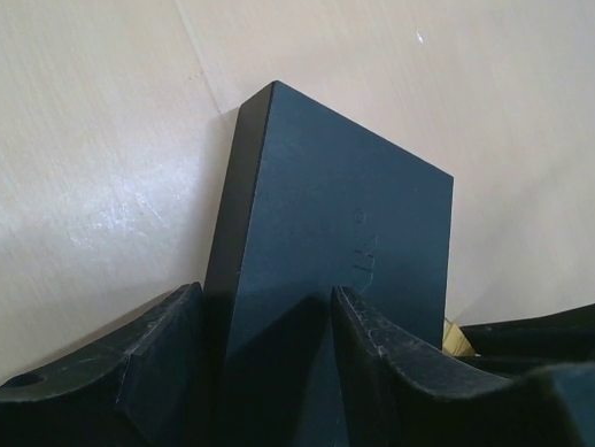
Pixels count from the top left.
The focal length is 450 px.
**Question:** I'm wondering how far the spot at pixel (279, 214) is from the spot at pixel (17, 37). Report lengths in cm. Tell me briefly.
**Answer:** The distance from the spot at pixel (17, 37) to the spot at pixel (279, 214) is 9.3 centimetres.

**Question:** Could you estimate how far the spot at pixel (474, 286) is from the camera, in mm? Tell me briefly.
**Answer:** From where the picture was taken, the spot at pixel (474, 286) is about 246 millimetres away.

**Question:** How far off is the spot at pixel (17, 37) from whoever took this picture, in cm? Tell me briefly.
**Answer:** Seen from the camera, the spot at pixel (17, 37) lies at a depth of 13.0 centimetres.

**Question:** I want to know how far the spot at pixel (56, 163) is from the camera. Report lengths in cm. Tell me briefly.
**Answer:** The camera is separated from the spot at pixel (56, 163) by 13.1 centimetres.

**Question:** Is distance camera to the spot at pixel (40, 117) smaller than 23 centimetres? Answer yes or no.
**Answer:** yes

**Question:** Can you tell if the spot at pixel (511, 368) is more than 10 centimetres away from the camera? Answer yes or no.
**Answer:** yes

